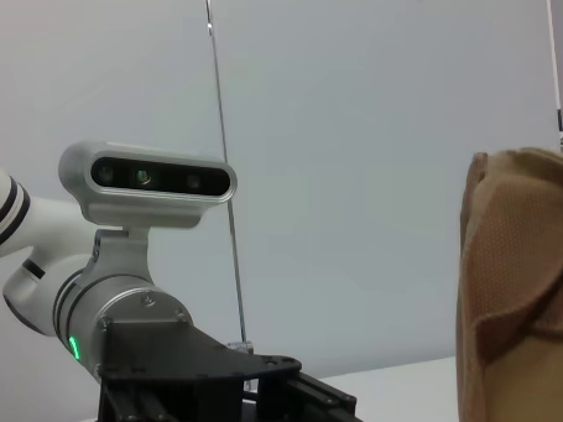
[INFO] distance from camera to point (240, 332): 84.3 cm.
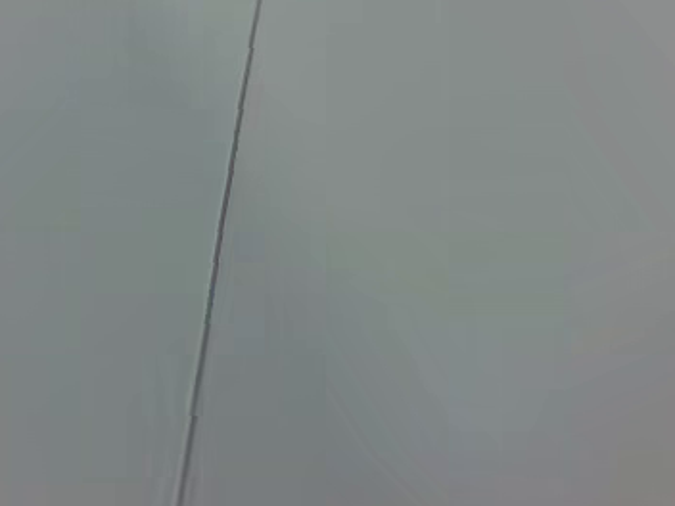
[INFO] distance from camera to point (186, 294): 62.6 cm.
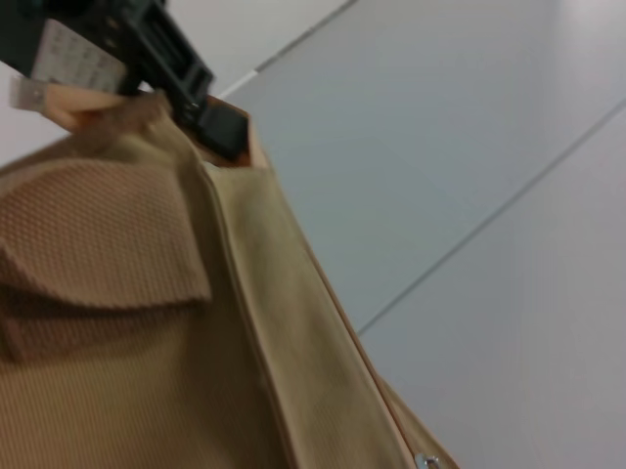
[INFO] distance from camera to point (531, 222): 49.6 cm.
